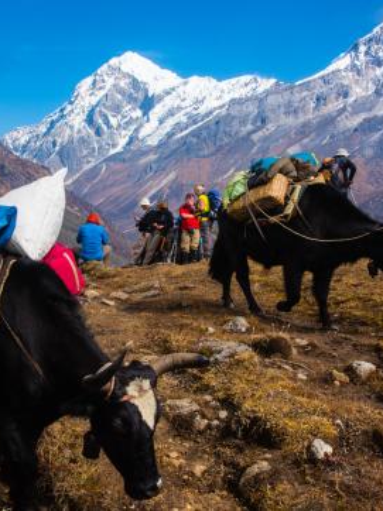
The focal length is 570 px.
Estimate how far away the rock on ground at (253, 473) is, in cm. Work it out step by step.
Opposite edges: (238, 484), (269, 462)
True span ≈ 28.3 cm
Apparent span = √((269 − 238)² + (484 − 462)²) = 38 px
Depth = focal length × true span / apparent span = 570 × 28.3 / 38 = 424.5 cm
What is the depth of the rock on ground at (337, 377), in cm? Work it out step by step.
Opposite edges: (328, 373), (350, 382)
True span ≈ 24.6 cm
Apparent span = √((350 − 328)² + (382 − 373)²) = 24 px
Depth = focal length × true span / apparent span = 570 × 24.6 / 24 = 584.2 cm
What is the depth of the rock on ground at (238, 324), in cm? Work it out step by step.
Opposite edges: (225, 323), (250, 327)
True span ≈ 36.2 cm
Apparent span = √((250 − 225)² + (327 − 323)²) = 25 px
Depth = focal length × true span / apparent span = 570 × 36.2 / 25 = 825.4 cm
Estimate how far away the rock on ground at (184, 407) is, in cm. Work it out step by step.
Opposite edges: (164, 407), (199, 405)
True span ≈ 32.0 cm
Apparent span = √((199 − 164)² + (407 − 405)²) = 35 px
Depth = focal length × true span / apparent span = 570 × 32.0 / 35 = 521.1 cm
